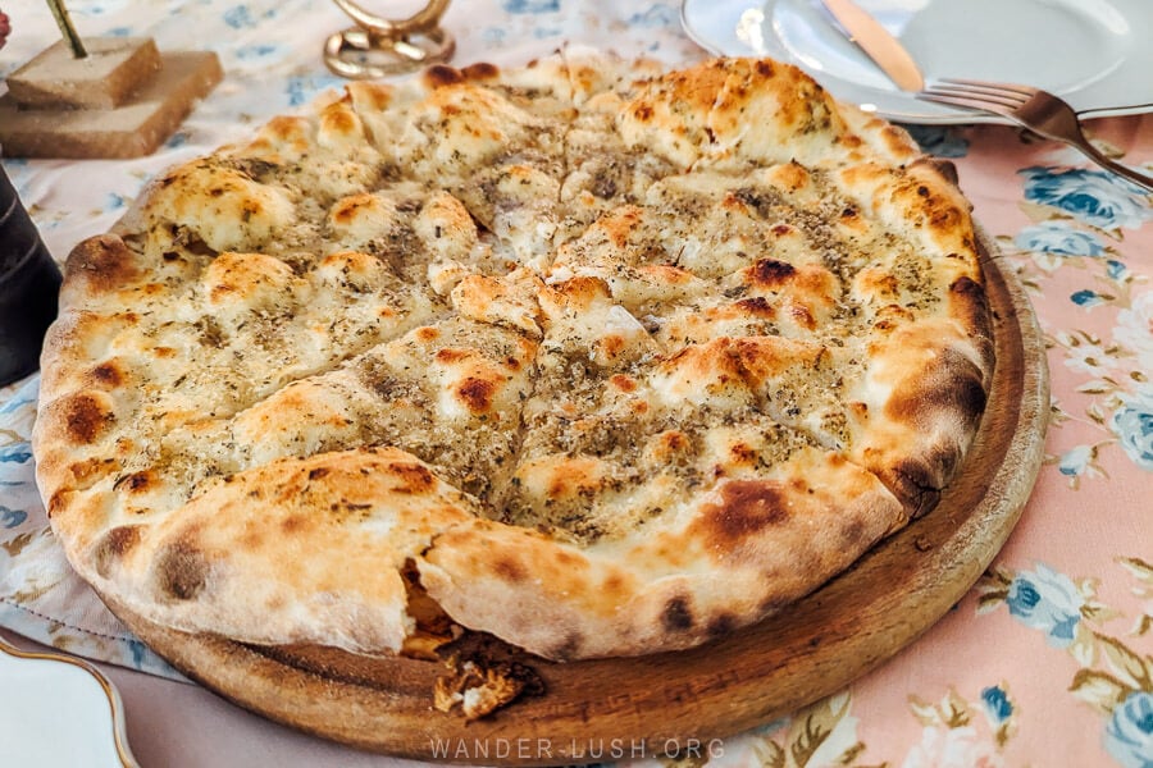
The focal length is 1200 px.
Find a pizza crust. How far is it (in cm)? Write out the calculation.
Pixel: (514, 359)
Endpoints: (33, 435), (981, 295)
Span in the image = √((981 - 33)² + (435 - 295)²) = 958 px
Actual span ≈ 30.0 cm
Depth = focal length × actual span / span in the image = 1200 × 30.0 / 958 = 37.6 cm
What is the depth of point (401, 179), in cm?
48.2
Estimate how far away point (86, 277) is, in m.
0.408
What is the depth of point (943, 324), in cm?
38.0
